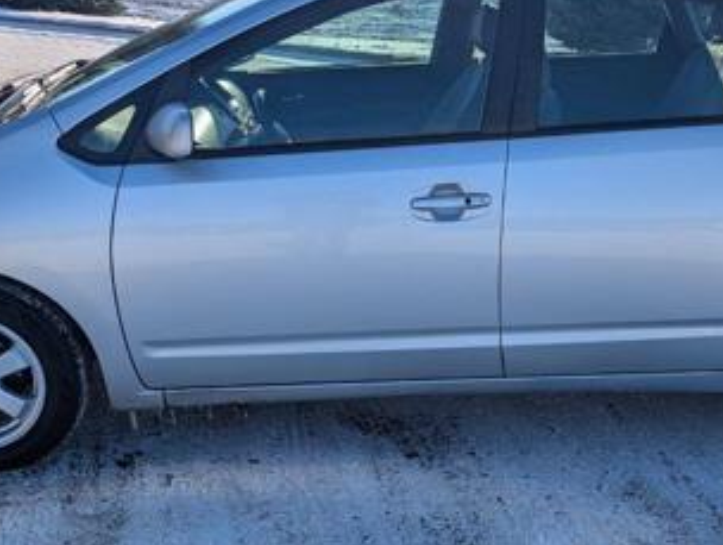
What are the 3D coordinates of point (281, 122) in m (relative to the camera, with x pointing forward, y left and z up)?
(3.69, 0.25, 0.48)

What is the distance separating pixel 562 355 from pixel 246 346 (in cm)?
104

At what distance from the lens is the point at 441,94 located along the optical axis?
12.1 ft

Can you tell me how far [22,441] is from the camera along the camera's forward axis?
146 inches

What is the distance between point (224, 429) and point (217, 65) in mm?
1278

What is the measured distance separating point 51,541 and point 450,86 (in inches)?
73.5

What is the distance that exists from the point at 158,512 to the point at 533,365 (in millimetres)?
1295

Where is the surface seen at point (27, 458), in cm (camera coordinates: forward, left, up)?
(374, 109, -61)

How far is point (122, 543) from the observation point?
3.35 m

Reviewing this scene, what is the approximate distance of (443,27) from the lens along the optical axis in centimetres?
383

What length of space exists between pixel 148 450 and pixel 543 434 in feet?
4.55

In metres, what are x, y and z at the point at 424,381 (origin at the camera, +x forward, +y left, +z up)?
(3.77, -0.21, -0.37)

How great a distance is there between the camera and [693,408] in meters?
4.23

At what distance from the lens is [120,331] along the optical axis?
3.61m

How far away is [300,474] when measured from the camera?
373 centimetres

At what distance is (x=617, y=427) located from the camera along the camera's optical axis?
4.08m

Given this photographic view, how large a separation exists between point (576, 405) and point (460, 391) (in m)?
0.65

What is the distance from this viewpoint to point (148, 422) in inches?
163
